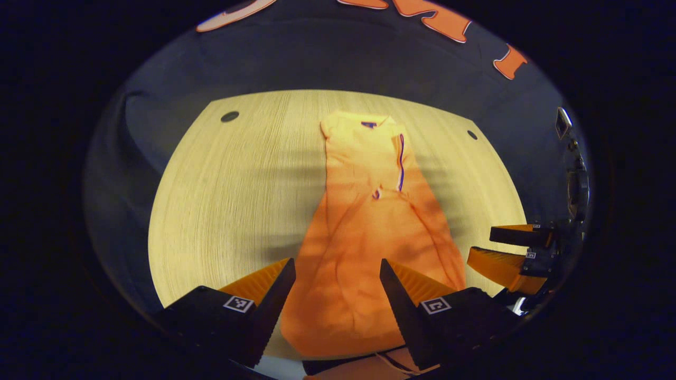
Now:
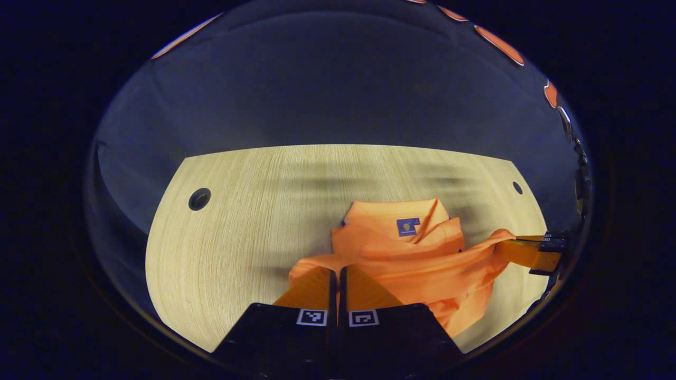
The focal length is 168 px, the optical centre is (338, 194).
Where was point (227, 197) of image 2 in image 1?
[257, 117]
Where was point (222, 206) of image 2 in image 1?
[253, 122]
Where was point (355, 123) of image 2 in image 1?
[340, 82]
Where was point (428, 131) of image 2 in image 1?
[391, 90]
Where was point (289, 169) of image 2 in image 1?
[297, 104]
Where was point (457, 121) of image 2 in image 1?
[413, 84]
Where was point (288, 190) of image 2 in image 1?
[297, 112]
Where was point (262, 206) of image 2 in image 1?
[282, 119]
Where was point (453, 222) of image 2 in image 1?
[397, 134]
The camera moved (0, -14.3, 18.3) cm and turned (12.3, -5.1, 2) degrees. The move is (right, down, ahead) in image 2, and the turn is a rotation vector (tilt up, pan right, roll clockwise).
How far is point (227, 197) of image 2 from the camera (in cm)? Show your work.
Match in image 1: (257, 117)
Lens distortion: too large to triangulate
Depth ≈ 23.8 cm
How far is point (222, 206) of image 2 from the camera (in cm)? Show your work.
Match in image 1: (253, 122)
Lens distortion: too large to triangulate
Depth ≈ 22.6 cm
